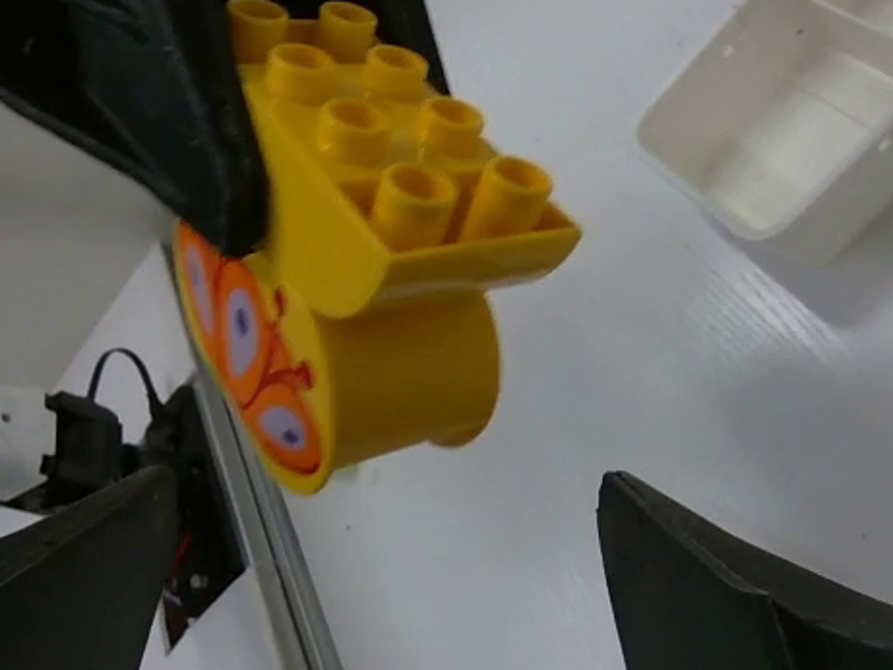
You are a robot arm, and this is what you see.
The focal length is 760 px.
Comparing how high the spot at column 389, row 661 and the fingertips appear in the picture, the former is lower.
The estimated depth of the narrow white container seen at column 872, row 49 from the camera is 33.0 centimetres.
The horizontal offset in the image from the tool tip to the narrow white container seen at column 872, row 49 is 20.5 centimetres to the right.
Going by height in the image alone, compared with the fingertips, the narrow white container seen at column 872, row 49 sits higher.
